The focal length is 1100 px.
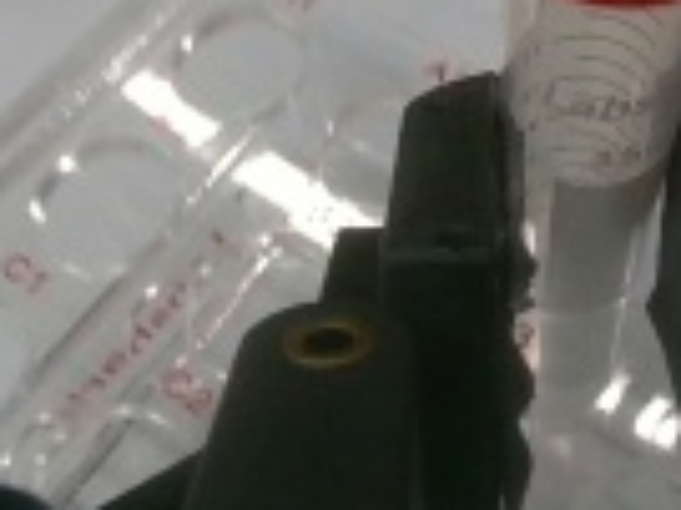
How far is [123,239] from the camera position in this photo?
0.130m

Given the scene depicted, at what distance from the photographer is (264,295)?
123 mm

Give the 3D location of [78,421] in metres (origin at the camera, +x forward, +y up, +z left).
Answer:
(0.121, -0.017, 0.027)

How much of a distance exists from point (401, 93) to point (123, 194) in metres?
0.035

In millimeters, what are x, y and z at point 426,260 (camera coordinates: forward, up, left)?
(73, 0, -6)

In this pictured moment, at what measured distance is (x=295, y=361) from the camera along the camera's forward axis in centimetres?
7.0

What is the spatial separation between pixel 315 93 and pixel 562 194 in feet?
0.190

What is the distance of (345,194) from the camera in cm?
12.9

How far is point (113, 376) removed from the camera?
0.122 metres

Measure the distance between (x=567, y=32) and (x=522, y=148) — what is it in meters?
0.019

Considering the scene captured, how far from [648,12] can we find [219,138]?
0.080 metres

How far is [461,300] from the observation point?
0.073m

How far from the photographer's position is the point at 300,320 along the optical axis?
0.073m

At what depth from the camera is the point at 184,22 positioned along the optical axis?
0.467 feet

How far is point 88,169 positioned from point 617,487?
0.293 ft

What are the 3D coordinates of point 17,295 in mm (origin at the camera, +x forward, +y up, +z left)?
(128, -4, 35)

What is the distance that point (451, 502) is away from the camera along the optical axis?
80mm
